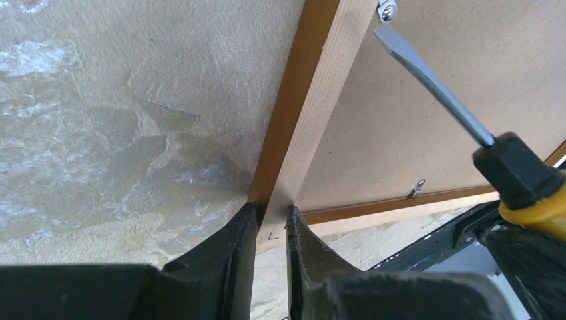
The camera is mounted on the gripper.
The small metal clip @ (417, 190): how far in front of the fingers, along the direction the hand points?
45 millimeters
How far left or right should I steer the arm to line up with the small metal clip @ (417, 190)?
Right 105 millimeters
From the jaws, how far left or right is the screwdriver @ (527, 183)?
Right 66 millimeters
